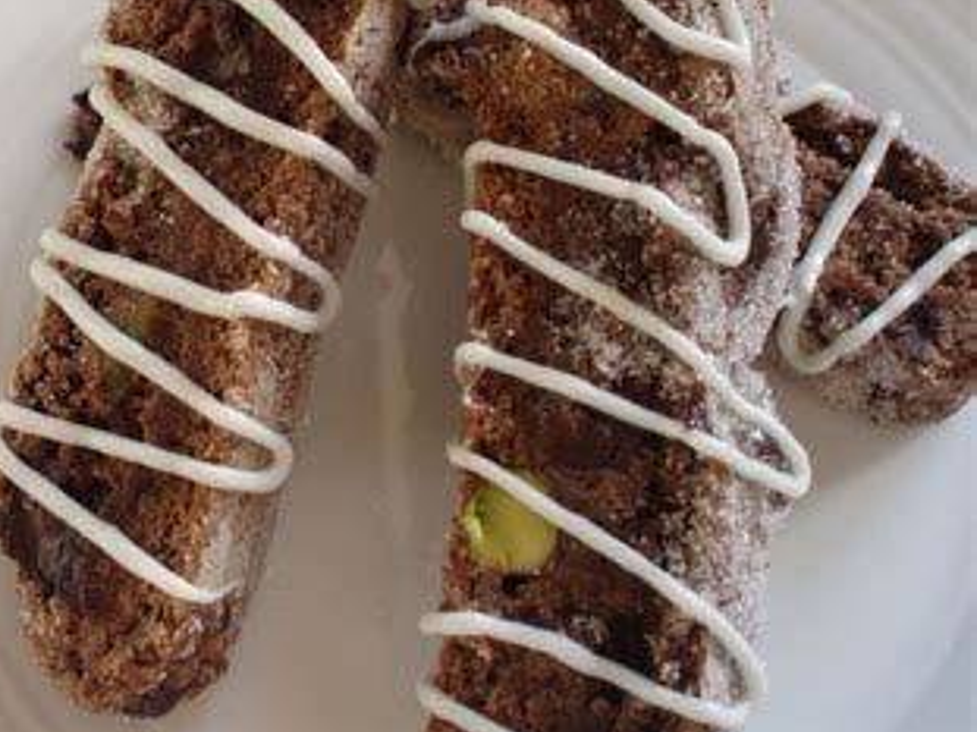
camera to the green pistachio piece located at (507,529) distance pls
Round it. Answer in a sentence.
The distance between the camera and the green pistachio piece located at (507,529) comes out to 11 inches.

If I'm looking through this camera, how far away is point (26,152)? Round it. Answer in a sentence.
The estimated depth of point (26,152) from the camera is 13 inches.

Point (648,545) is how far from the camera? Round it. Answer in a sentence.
From where the picture was taken, point (648,545) is about 11 inches away.

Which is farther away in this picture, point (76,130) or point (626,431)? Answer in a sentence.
Of point (76,130) and point (626,431), the one with the larger depth is point (76,130).

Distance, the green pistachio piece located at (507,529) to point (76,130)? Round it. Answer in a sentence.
The straight-line distance between the green pistachio piece located at (507,529) and point (76,130) is 3 inches.

